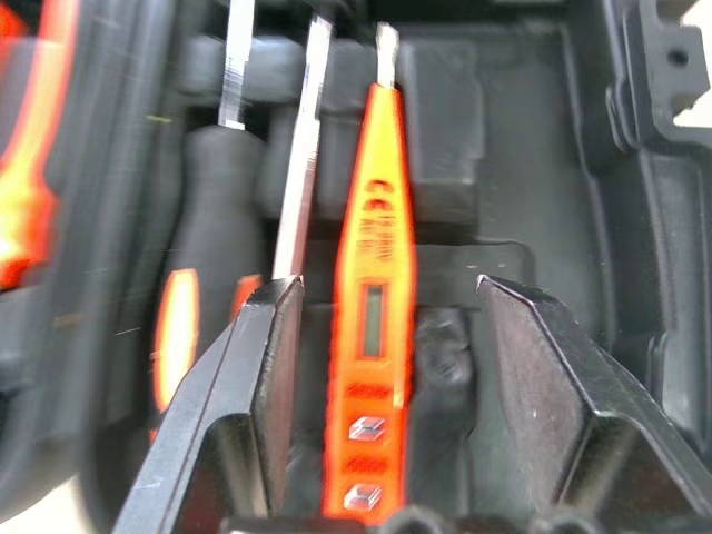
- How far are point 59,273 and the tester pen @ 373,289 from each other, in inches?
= 3.0
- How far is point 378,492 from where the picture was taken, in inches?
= 3.7
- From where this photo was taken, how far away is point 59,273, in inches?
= 4.2
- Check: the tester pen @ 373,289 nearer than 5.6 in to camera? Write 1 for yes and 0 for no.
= 1
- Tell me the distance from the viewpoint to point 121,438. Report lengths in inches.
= 4.0
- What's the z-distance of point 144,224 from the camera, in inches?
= 4.4
